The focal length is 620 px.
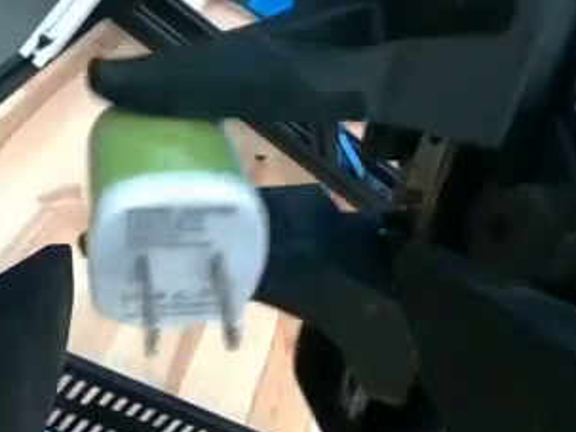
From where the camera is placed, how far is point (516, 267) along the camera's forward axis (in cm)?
13.7

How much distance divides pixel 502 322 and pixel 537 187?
0.189ft

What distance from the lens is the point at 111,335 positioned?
334 millimetres

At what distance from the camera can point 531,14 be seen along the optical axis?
4.26 inches

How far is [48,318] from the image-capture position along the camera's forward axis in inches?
3.46

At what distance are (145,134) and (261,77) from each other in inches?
0.93

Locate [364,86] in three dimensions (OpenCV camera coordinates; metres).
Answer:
(0.014, -0.024, 0.117)

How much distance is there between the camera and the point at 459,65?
114 mm

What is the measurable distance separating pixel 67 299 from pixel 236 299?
0.029 meters

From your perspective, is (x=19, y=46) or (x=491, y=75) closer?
(x=491, y=75)

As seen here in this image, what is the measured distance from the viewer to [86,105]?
1.398ft

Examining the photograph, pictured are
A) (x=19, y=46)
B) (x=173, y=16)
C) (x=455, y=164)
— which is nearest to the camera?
(x=455, y=164)

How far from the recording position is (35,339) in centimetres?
8.3

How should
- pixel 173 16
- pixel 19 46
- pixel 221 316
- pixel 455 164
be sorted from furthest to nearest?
pixel 173 16 → pixel 19 46 → pixel 455 164 → pixel 221 316

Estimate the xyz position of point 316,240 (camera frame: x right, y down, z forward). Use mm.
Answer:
(6, 5, 148)

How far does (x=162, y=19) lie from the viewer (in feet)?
1.719

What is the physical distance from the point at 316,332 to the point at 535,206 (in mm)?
98

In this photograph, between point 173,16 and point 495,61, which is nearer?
point 495,61

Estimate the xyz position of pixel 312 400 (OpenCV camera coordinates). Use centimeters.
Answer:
(0.7, 5.7, 19.9)

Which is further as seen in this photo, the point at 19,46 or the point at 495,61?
the point at 19,46

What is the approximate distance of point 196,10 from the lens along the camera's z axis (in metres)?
0.598

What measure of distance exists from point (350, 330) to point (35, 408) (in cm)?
7.7

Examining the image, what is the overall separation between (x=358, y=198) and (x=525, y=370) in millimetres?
492
